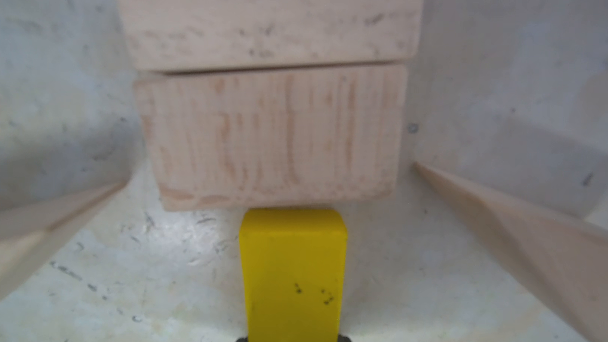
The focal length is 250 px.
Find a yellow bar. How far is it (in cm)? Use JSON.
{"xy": [293, 242], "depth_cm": 6.7}
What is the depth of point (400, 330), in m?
0.099
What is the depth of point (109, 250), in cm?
8.3
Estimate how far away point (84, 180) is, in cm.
7.4
